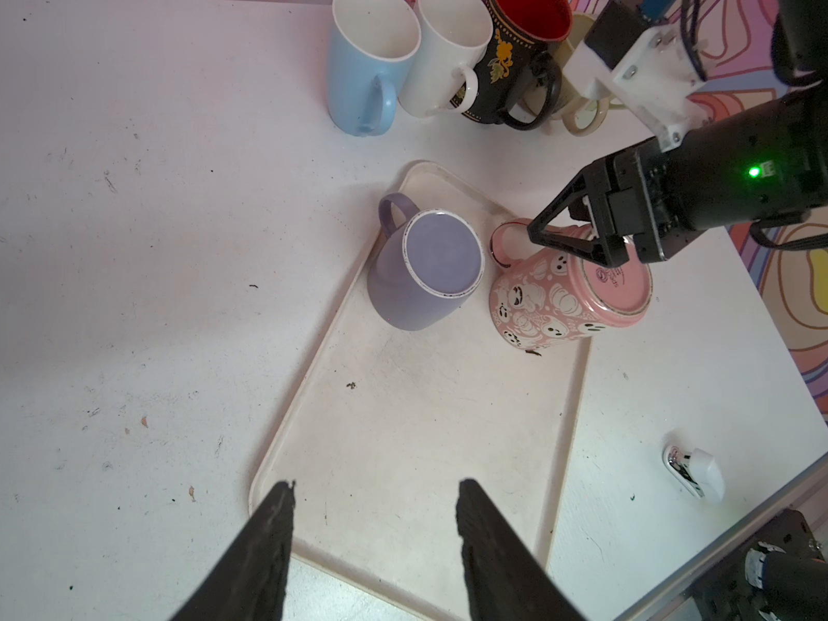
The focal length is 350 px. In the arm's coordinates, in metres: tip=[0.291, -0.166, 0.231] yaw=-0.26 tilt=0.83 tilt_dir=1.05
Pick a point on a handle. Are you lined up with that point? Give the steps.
Handle: at (540, 72)
Spot straight below the gripper: (300, 457)
Error right in the picture ≈ 0.220 m
Error up in the picture ≈ 0.356 m
Picture right, in the arm's axes = (cos(yaw), sin(yaw)) = (cos(-0.26), sin(-0.26)) = (0.966, -0.257)
Picture up, in the arm's axes = (-sin(yaw), cos(yaw)) = (0.257, 0.966)
Move = error right × picture right + error up × picture up = 0.220 × (0.966, -0.257) + 0.356 × (0.257, 0.966) = (0.304, 0.287) m
Goal = tip + move = (0.291, -0.166) + (0.304, 0.287) = (0.595, 0.121) m
Distance to move = √(0.304² + 0.287²) = 0.418 m
Lined up (within 0.02 m)? 0.418 ≥ 0.02, so no
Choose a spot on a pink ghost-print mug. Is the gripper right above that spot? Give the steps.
Pink ghost-print mug: at (557, 298)
Spot straight below the gripper: (300, 457)
Error right in the picture ≈ 0.200 m
Error up in the picture ≈ 0.118 m
Picture right, in the arm's axes = (cos(yaw), sin(yaw)) = (cos(-0.26), sin(-0.26)) = (0.966, -0.257)
Picture up, in the arm's axes = (-sin(yaw), cos(yaw)) = (0.257, 0.966)
Move = error right × picture right + error up × picture up = 0.200 × (0.966, -0.257) + 0.118 × (0.257, 0.966) = (0.224, 0.063) m
Goal = tip + move = (0.291, -0.166) + (0.224, 0.063) = (0.515, -0.103) m
Distance to move = √(0.224² + 0.063²) = 0.233 m
Lined up (within 0.02 m)? 0.233 ≥ 0.02, so no
